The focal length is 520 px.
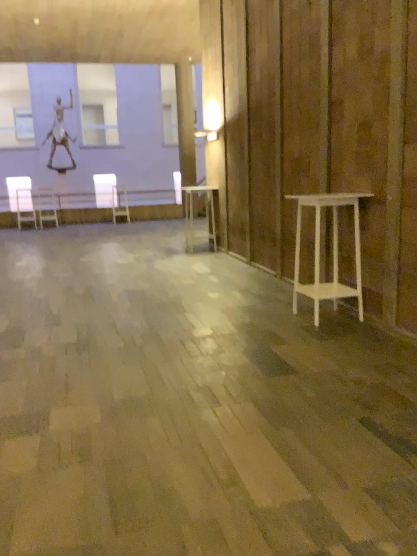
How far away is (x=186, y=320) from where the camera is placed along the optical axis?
195 inches

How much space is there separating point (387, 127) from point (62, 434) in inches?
136

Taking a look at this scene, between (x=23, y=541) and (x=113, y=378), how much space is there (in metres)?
1.62

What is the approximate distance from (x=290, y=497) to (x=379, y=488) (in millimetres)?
413

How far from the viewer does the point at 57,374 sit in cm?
376

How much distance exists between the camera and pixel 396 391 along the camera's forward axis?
3.31 metres

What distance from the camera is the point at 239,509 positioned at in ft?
7.25

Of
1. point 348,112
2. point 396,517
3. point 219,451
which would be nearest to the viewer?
point 396,517

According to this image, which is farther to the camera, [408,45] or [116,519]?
[408,45]

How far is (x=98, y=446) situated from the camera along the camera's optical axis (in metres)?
2.74

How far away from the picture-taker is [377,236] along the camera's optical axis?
4.65 m

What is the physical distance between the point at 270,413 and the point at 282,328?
5.50 ft

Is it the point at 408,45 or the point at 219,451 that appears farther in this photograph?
the point at 408,45

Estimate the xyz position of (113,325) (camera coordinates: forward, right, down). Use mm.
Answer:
(4856, -889, 448)

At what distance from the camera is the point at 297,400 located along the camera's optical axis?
3228mm

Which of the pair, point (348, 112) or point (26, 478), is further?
point (348, 112)

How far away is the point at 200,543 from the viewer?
2012 mm

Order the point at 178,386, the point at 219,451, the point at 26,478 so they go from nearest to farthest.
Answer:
1. the point at 26,478
2. the point at 219,451
3. the point at 178,386

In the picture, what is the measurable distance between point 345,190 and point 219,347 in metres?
2.00

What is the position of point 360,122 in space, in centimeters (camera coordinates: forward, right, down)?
(465, 136, -139)

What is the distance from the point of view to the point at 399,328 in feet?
14.4

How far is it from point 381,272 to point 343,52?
6.74ft

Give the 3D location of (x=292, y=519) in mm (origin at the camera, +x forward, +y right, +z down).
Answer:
(2135, 346, 993)
